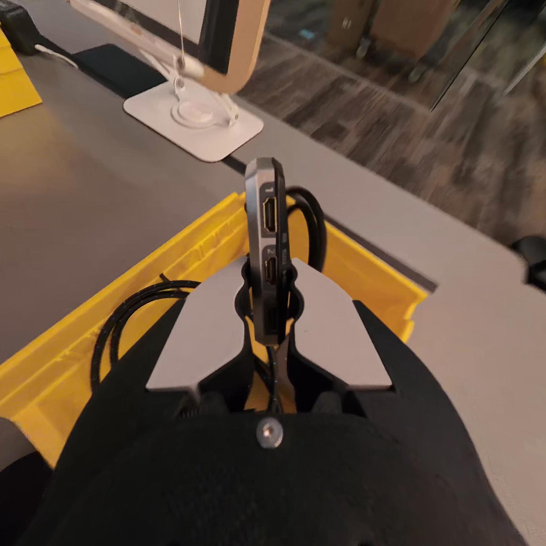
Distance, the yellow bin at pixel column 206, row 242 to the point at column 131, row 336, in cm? 12.0 cm
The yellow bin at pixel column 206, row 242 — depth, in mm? 243 mm
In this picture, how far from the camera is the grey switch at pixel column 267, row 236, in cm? 10.6 cm
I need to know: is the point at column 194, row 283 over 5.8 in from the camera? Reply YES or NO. YES
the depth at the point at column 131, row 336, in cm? 22.9 cm
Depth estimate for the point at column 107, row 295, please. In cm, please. 17.9 cm
